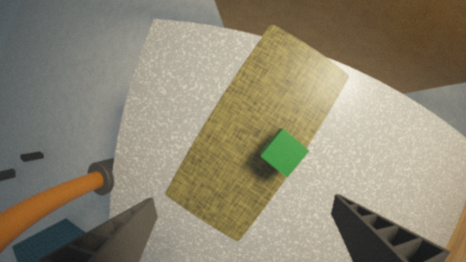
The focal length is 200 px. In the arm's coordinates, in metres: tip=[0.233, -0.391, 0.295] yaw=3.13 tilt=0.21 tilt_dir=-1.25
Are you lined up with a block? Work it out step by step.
Block: at (284, 152)
Spot straight below the gripper: (253, 148)
Error right in the picture ≈ 0.054 m
Error up in the picture ≈ -0.001 m
Picture right, in the arm's axes = (cos(yaw), sin(yaw)) = (cos(3.13), sin(3.13)) = (-1.000, 0.012)
Picture up, in the arm's axes = (-sin(yaw), cos(yaw)) = (-0.012, -1.000)
Move = error right × picture right + error up × picture up = 0.054 × (-1.000, 0.012) + (-0.001) × (-0.012, -1.000) = (-0.054, 0.002) m
New position = tip + move = (0.233, -0.391) + (-0.054, 0.002) = (0.179, -0.389) m
Distance to move = √((-0.054)² + 0.002²) = 0.054 m
Lined up (within 0.02 m)? 0.054 ≥ 0.02, so no
